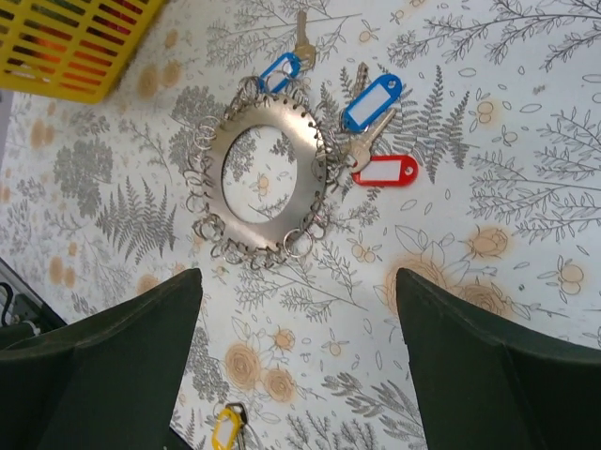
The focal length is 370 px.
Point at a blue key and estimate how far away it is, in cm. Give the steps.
Pixel: (382, 93)
Edge pixels: (347, 126), (398, 78)
Size in the image = sqrt((398 - 347)^2 + (126 - 78)^2) = 70 px
Physical size: about 4.8 cm
Distance from the camera = focal length * physical size / size in the image = 370 * 4.8 / 70 = 25.4 cm
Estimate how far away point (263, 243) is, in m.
0.32
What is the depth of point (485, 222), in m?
0.23
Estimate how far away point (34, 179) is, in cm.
57.0
